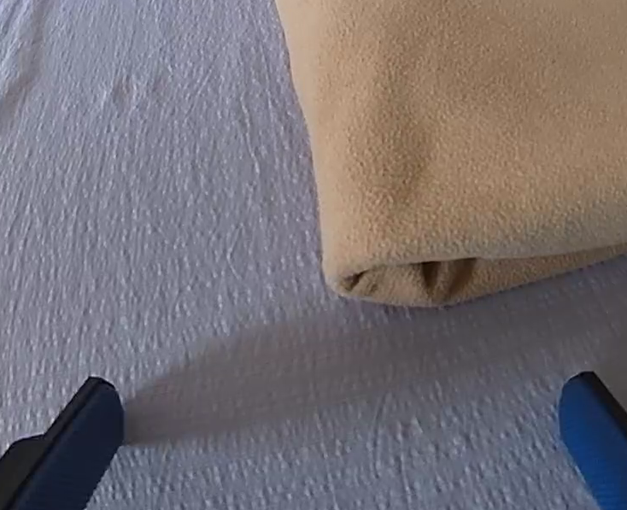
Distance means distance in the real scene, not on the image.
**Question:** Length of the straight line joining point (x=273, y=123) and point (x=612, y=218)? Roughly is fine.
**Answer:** 105mm

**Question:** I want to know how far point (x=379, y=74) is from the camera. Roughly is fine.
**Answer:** 116mm

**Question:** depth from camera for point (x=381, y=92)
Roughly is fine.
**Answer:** 114mm

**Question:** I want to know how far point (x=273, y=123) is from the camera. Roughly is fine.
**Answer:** 163mm

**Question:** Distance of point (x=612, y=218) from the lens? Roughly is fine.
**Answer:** 102mm

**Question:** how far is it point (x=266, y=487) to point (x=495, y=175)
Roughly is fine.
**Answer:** 82mm

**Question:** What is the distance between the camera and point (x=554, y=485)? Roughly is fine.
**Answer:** 98mm

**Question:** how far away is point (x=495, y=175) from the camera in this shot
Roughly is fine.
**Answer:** 104mm

